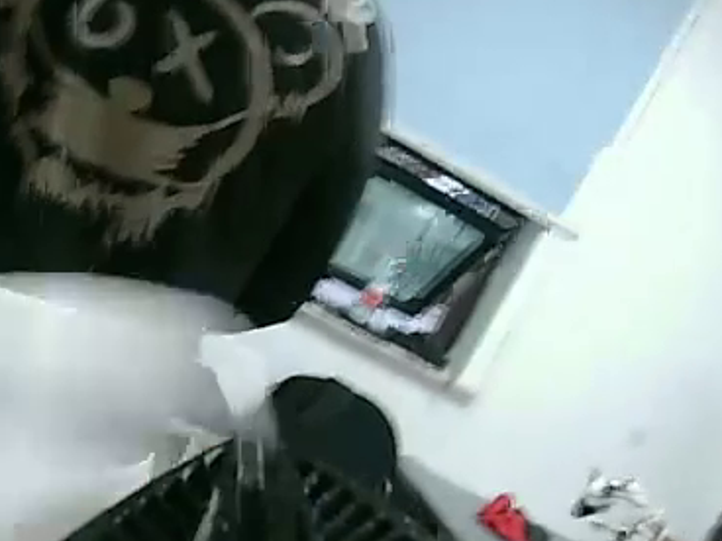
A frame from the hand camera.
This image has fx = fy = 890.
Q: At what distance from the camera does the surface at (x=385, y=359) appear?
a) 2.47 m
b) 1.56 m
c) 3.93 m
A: a)
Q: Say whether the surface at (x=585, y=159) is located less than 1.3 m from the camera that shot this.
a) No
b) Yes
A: a)
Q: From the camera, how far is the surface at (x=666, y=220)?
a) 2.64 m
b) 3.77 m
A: a)
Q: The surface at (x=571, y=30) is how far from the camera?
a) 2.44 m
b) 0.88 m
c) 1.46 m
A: a)
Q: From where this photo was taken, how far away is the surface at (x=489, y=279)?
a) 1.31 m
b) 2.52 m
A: b)
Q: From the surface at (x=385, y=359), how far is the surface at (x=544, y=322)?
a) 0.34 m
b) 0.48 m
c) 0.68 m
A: b)
